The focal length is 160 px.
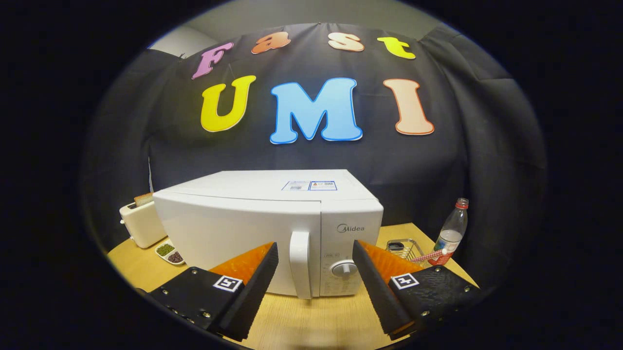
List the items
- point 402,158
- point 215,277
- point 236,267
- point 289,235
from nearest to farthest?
point 215,277
point 236,267
point 289,235
point 402,158

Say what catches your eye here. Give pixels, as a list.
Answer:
- small dish (169, 253)
- table (311, 321)

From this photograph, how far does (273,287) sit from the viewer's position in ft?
0.707

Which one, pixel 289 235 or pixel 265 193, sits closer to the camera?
pixel 289 235

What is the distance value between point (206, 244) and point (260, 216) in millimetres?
131

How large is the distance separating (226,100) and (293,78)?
0.334m

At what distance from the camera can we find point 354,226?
0.565ft

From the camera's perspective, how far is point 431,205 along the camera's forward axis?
1.649 feet

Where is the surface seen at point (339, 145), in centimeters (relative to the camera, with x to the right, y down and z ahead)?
(8.9, -15.0, 56.8)

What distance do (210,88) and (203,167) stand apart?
0.485 metres

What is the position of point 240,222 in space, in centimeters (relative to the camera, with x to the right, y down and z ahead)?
(-9.3, 5.9, 17.5)

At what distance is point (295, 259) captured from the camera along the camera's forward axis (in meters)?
0.162

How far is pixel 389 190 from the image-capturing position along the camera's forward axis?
53.0cm

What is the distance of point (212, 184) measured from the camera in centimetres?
26.9

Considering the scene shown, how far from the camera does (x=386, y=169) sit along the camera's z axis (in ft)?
1.740

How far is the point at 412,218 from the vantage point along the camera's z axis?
529mm

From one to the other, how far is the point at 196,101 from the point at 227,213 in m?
0.838

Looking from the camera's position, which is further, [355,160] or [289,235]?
[355,160]
